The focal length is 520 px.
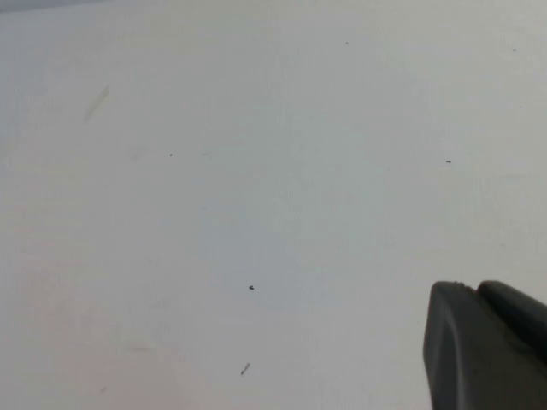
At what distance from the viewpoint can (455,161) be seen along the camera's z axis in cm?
35.2

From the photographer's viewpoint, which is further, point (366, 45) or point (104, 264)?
point (366, 45)

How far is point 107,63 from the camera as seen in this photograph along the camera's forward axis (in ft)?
1.519

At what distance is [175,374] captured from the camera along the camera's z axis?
0.857ft

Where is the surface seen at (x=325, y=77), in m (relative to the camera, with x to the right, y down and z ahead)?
(0.044, -0.113, 0.422)

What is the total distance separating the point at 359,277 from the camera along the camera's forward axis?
29.1 cm

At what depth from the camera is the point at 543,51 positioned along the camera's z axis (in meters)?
0.427

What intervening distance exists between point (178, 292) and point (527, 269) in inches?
7.64

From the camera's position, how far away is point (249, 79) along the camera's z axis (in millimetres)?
429

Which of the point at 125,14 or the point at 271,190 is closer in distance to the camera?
the point at 271,190

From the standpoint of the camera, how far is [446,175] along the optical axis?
1.121ft

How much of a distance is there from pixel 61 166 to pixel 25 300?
115mm

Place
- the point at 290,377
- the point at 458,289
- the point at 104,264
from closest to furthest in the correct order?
the point at 458,289 < the point at 290,377 < the point at 104,264

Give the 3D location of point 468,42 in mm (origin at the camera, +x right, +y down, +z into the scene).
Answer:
(166, -146, 438)

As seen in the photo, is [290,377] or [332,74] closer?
[290,377]

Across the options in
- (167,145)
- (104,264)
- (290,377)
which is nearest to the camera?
(290,377)

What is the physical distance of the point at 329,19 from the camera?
47.5cm

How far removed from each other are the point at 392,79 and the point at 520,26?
13.5cm

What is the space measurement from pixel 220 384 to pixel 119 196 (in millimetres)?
157

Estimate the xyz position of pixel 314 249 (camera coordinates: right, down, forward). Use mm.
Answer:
(26, 20, 306)

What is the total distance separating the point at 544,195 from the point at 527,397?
11.49 inches

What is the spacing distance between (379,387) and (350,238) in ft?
0.305

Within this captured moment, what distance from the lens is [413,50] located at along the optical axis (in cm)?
43.5
